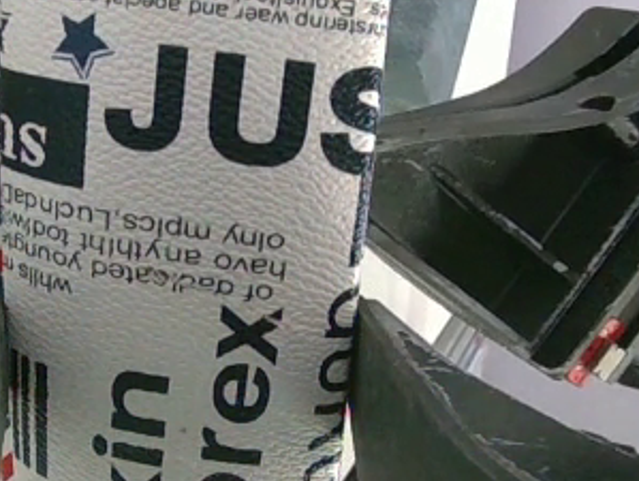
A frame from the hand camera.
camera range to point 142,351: 133 mm
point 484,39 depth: 642 mm
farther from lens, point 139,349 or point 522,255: point 522,255
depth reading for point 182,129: 123 mm
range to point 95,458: 140 mm
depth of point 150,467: 140 mm
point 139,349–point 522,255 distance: 127 mm
